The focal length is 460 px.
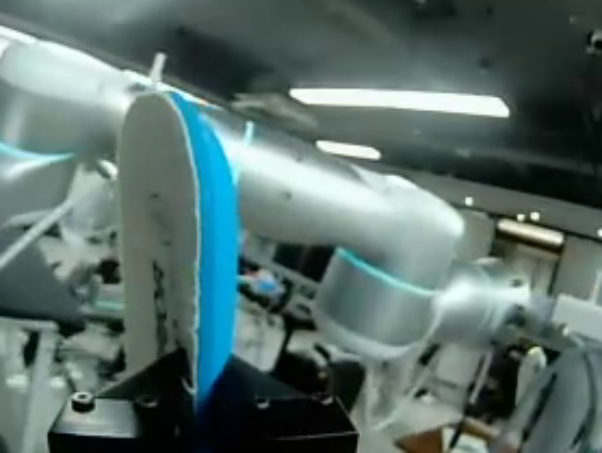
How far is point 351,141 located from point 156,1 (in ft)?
10.059

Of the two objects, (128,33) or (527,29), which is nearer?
(527,29)

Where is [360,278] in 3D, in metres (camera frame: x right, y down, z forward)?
(0.066, 0.056, 0.494)

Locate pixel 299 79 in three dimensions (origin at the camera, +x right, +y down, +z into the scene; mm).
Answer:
(24, -1591, 4823)

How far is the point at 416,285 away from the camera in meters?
0.500

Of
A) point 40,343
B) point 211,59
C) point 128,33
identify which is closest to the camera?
point 40,343

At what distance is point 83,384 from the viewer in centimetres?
209.7

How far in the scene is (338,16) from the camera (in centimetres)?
333.6

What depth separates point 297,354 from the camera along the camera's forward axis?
2.250 m

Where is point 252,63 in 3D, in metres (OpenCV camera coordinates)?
(-0.489, -1.760, 4.746)

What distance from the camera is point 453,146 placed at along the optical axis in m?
5.330

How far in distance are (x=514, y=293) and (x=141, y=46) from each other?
188.63 inches

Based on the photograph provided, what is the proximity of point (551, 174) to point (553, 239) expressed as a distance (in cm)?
74.9

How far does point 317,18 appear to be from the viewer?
344.3cm

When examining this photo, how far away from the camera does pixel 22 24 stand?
365.1cm

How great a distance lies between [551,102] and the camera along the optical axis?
3.687 meters

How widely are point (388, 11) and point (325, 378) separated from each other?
2.601 metres

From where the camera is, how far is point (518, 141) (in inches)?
177.34

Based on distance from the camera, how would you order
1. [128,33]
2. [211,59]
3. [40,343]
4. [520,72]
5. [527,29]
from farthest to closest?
[211,59] > [128,33] > [520,72] > [527,29] > [40,343]

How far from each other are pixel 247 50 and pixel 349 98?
1.152 m

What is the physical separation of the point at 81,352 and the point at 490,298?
2.547 meters

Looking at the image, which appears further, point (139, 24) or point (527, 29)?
point (139, 24)
